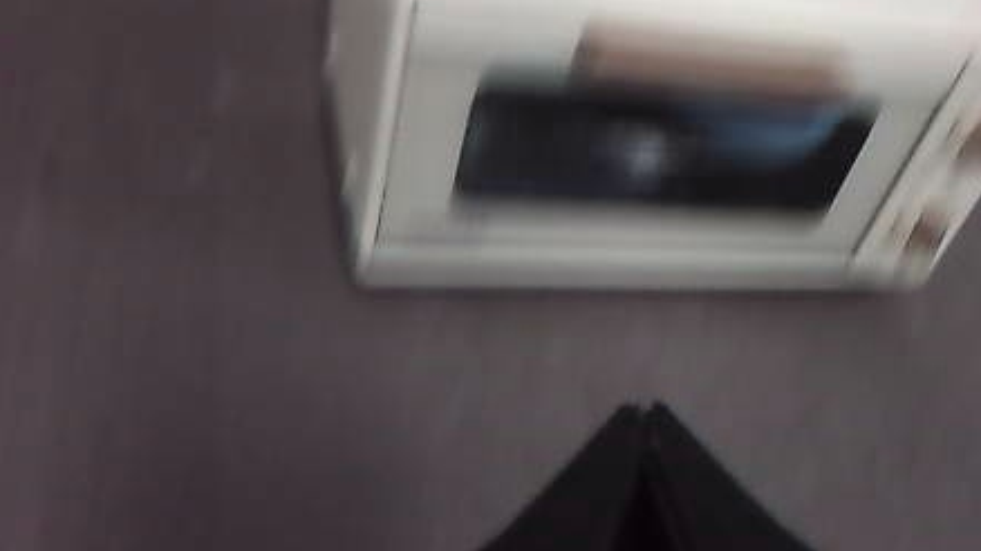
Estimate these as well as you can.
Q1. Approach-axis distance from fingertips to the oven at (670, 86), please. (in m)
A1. 0.379 m

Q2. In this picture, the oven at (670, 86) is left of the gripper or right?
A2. right

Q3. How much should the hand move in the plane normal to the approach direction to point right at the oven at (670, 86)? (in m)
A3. 0.013 m right and 0.034 m down

